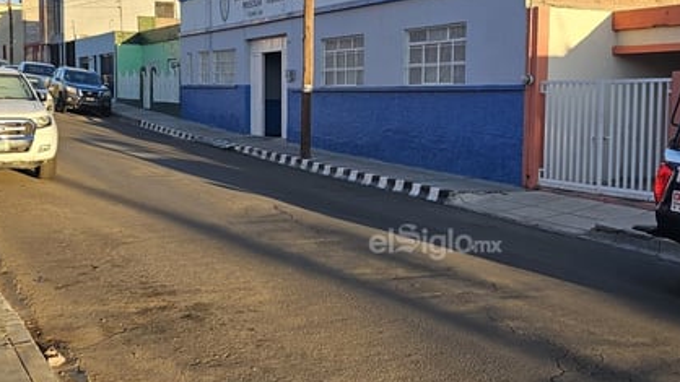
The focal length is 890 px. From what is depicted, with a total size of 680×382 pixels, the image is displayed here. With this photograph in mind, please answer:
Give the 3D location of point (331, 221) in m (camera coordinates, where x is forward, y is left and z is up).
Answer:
(11.39, 0.11, -0.39)

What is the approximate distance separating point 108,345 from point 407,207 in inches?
307

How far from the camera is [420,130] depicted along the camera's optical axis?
18.1 meters

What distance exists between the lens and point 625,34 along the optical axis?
15.8 metres

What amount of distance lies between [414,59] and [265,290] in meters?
11.7

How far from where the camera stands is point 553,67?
15149 mm

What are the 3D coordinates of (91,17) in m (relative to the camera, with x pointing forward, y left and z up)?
(52.26, 14.47, 10.18)

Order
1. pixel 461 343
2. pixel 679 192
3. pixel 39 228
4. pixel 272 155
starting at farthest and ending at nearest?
pixel 272 155 > pixel 39 228 > pixel 679 192 > pixel 461 343

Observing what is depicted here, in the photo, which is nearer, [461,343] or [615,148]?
[461,343]

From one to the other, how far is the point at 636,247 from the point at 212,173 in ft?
28.0

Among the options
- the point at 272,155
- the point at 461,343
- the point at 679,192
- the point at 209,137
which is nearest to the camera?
the point at 461,343

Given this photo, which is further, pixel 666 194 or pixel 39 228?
pixel 39 228

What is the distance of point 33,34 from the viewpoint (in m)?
62.6

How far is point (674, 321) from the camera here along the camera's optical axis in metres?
6.81

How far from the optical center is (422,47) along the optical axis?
18225mm

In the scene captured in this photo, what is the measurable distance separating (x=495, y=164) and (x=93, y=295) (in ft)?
32.8

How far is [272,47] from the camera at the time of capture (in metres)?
24.6

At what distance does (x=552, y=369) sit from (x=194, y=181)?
33.8 ft

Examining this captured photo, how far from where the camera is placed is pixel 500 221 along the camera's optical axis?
12.4m

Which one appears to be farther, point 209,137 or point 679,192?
point 209,137

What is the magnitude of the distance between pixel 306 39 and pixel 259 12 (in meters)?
6.87

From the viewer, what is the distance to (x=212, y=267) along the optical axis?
842 cm

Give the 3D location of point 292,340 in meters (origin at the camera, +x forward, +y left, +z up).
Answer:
(6.14, 0.33, -1.02)
